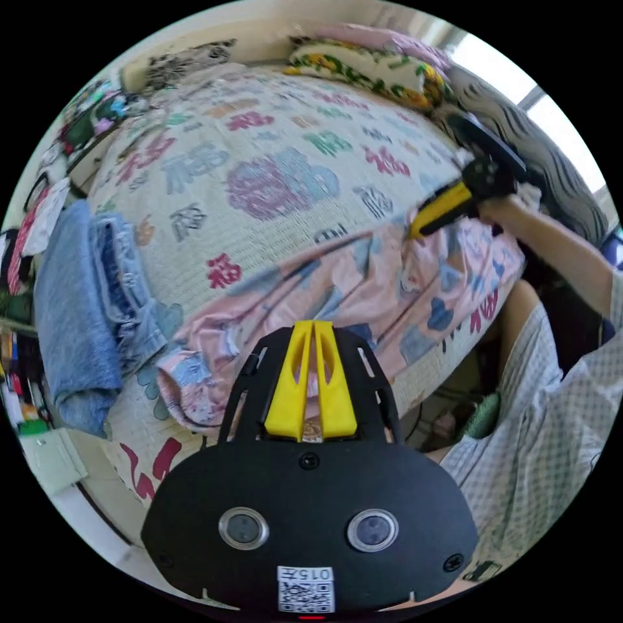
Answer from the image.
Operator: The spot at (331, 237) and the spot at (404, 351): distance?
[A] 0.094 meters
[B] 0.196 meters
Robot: B
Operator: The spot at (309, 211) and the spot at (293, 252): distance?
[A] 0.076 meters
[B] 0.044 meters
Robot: A
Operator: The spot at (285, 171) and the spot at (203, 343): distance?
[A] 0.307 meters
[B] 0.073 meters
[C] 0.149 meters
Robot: A
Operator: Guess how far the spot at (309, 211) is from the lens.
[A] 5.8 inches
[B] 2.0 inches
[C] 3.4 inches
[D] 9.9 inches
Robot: D
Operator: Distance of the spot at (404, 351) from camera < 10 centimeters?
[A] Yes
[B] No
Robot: B
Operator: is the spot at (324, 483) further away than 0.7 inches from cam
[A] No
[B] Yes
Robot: B
